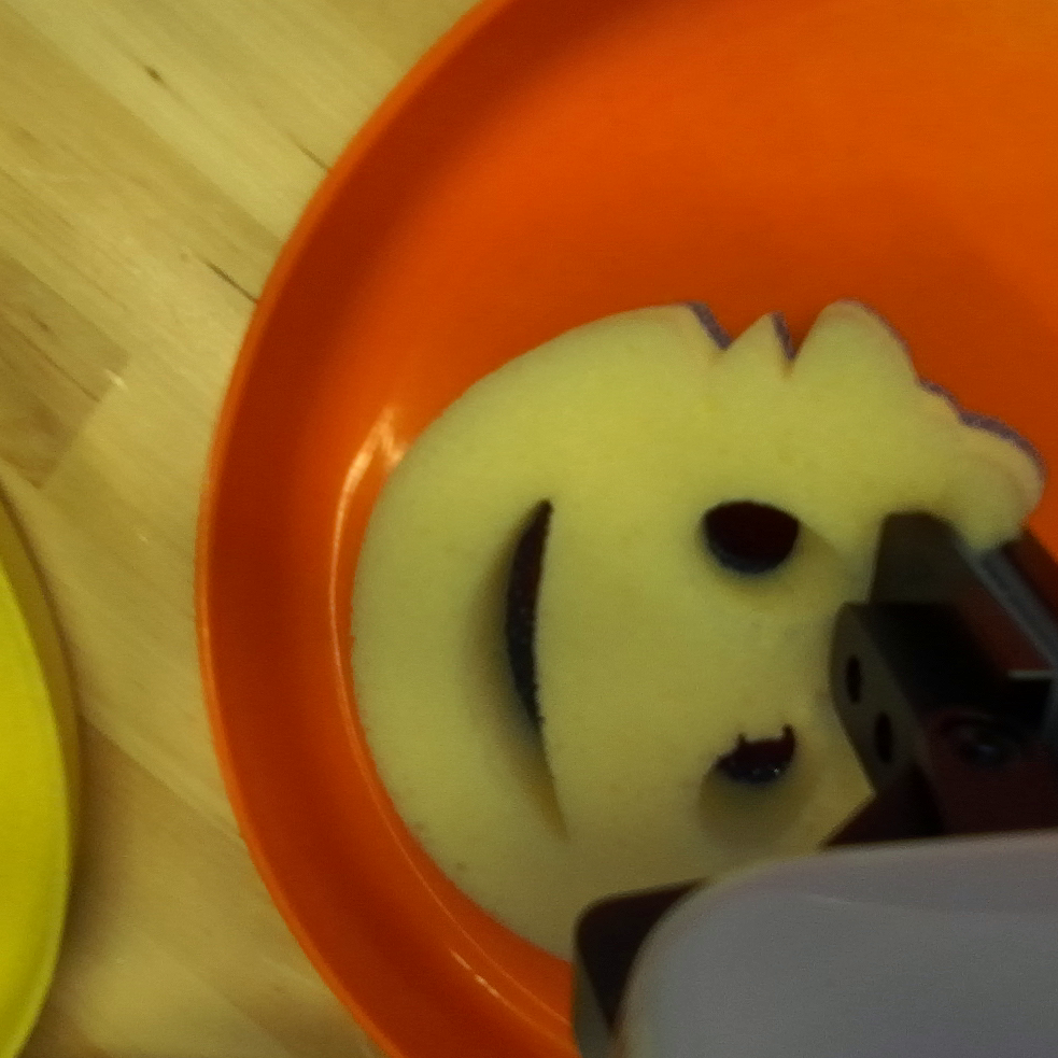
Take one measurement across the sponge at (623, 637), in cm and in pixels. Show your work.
Physical size ≈ 10.5 cm
Edge pixels: (431, 855), (893, 334)
Size in the image = sqrt((893 - 431)^2 + (855 - 334)^2) = 696 px
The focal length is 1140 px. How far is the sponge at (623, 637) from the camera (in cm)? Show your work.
Distance = focal length * physical size / size in the image = 1140 * 10.5 / 696 = 17.2 cm
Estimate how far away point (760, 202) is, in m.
0.181
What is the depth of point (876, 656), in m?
0.135
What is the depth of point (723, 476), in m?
0.157
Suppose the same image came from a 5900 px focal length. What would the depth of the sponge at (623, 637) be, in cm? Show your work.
Distance = focal length * physical size / size in the image = 5900 * 10.5 / 696 = 89.0 cm
